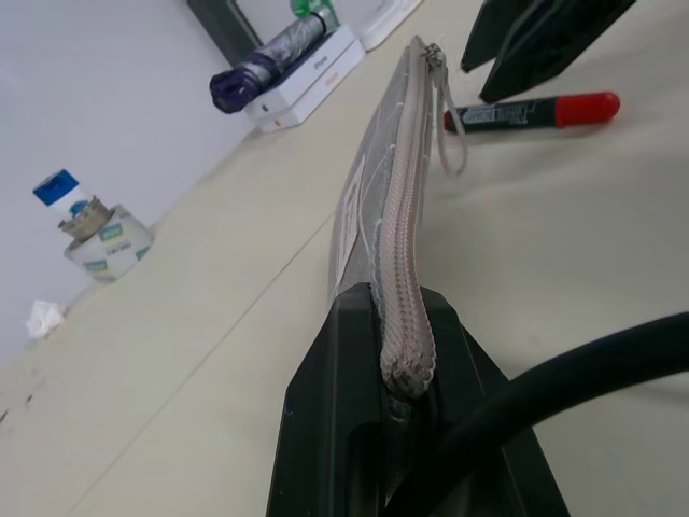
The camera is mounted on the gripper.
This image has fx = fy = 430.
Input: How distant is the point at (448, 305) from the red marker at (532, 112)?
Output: 0.236 meters
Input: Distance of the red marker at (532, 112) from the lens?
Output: 0.264 meters
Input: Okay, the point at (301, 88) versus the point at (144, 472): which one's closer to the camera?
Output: The point at (144, 472)
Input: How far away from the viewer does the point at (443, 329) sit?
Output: 0.070 meters
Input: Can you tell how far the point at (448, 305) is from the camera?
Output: 0.076 meters
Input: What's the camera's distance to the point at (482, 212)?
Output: 0.235 meters
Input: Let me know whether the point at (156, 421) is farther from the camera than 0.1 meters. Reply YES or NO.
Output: YES
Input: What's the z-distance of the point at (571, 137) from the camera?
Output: 0.241 meters
